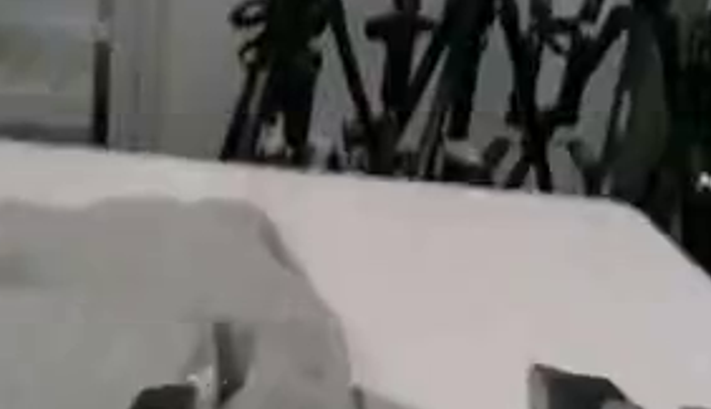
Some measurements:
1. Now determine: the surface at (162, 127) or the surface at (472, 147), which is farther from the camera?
the surface at (162, 127)
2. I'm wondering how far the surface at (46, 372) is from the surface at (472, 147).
roughly 1.04 meters
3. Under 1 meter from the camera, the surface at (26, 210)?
yes
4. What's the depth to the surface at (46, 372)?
roughly 0.38 meters
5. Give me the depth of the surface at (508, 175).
roughly 1.39 meters
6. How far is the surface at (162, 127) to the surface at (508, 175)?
roughly 0.67 meters
